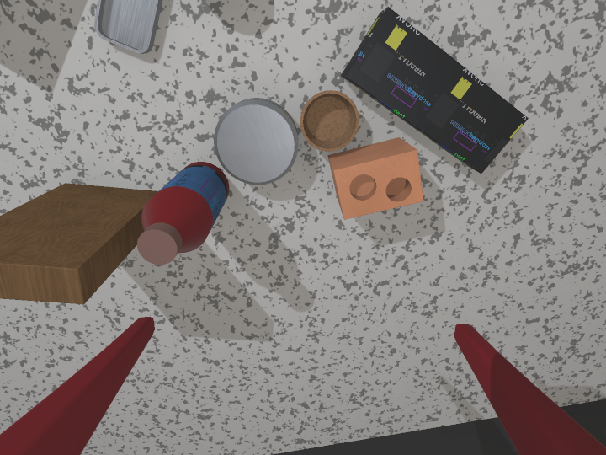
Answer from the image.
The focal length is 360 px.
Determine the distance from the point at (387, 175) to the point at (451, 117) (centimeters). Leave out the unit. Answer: 8.8
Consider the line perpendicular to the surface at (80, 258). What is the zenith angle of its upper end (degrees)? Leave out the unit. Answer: 90
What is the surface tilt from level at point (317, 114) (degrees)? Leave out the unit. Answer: 0
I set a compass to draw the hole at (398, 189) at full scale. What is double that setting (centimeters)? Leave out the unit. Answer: 2.5
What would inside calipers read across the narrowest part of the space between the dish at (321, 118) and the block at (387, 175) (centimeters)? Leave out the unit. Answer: 0.9
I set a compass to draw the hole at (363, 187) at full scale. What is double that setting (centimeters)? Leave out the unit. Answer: 2.6
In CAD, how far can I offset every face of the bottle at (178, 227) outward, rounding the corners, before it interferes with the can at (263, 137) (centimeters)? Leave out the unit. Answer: 1.3
